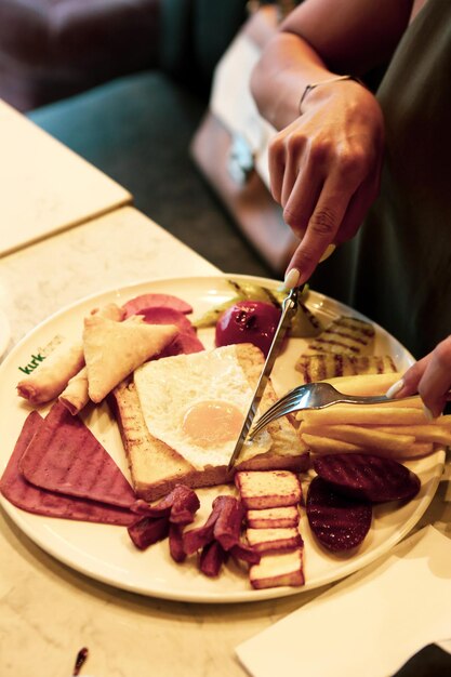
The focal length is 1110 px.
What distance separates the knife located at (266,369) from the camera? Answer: 29.5 in
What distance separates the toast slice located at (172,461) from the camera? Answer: 28.0 in
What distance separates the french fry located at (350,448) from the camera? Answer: 28.2 in
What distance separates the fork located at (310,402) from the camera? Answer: 27.8 in
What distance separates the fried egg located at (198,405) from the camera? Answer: 29.4 in
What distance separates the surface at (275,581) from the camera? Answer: 25.3 in
